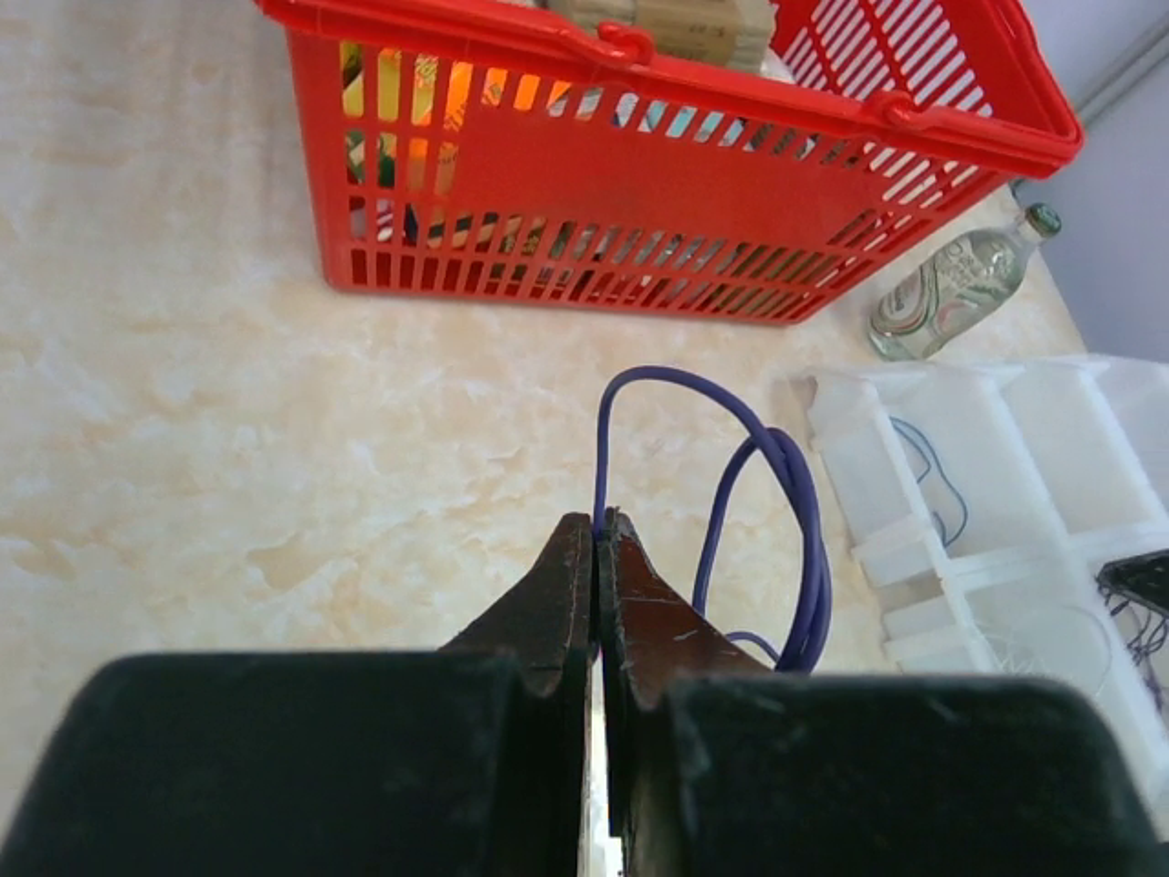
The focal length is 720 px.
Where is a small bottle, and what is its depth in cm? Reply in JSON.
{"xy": [976, 273], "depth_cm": 53.7}
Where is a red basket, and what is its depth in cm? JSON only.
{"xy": [764, 192], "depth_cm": 41.7}
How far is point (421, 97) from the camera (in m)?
0.331
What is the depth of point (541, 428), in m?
0.485
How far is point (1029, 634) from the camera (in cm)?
50.8
